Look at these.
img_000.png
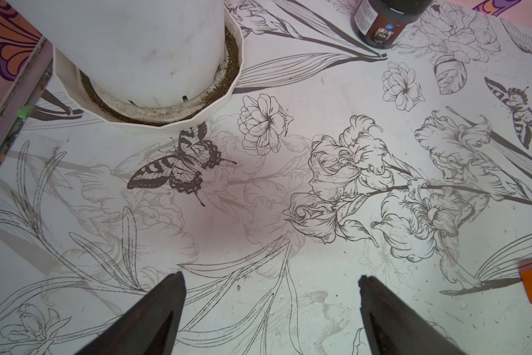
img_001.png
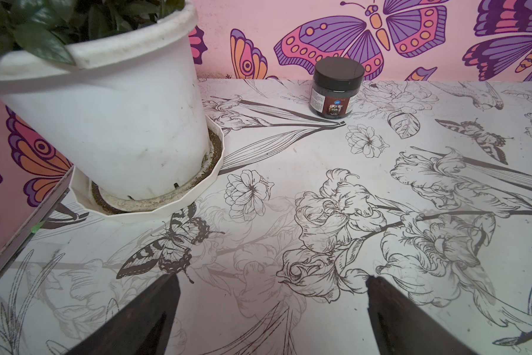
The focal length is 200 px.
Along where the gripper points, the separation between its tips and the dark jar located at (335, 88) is 23 centimeters.
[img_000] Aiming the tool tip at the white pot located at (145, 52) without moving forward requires 8 centimeters left and 10 centimeters up.
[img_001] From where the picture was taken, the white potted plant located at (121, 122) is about 15 centimeters away.
